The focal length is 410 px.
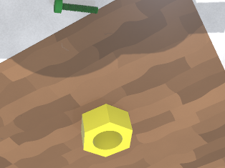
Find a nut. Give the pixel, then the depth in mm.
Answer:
[104,122], 267 mm

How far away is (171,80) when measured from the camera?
0.892 ft

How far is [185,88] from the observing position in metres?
0.279

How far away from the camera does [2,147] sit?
29.3cm

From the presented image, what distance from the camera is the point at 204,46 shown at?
0.256m

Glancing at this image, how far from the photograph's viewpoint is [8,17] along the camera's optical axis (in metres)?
0.219

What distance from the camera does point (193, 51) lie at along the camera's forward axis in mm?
258

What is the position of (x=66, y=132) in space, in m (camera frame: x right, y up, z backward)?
(-0.033, -0.035, -0.292)

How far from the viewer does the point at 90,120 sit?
0.273 meters

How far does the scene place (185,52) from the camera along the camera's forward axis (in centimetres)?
25.7

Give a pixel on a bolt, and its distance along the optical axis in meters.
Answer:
(73,7), 0.215 meters
